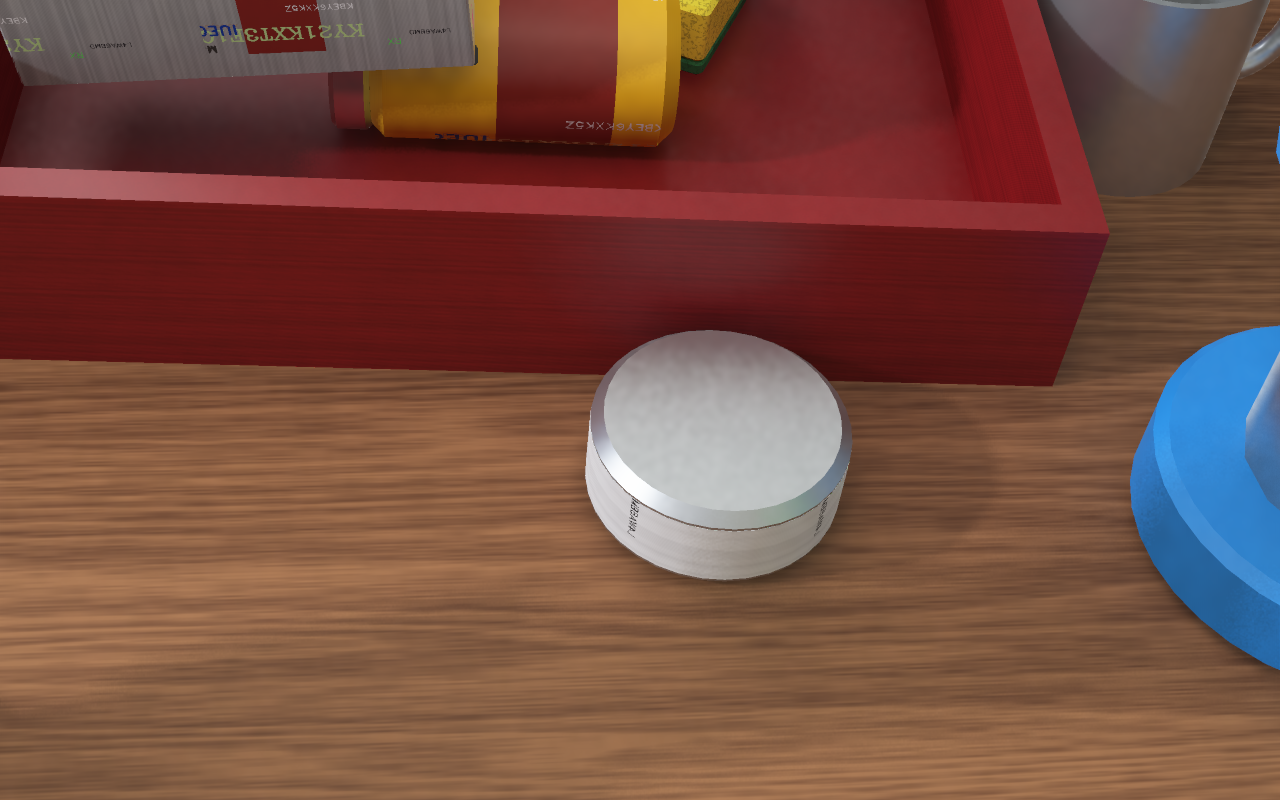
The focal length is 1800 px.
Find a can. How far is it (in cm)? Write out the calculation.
Pixel: (716, 454)
Edge pixels: (589, 430), (843, 481)
Span in the image = √((843 - 589)² + (481 - 430)²) = 259 px
Actual span ≈ 8.2 cm
Depth = focal length × actual span / span in the image = 1800 × 8.2 / 259 = 57.0 cm
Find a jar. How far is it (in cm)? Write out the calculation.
Pixel: (534, 78)
Edge pixels: (328, 73), (679, 73)
Span in the image = 679 - 328 = 351 px
Actual span ≈ 12.9 cm
Depth = focal length × actual span / span in the image = 1800 × 12.9 / 351 = 66.2 cm
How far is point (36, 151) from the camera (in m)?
0.681
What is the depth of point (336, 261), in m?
0.587
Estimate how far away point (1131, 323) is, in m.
0.672
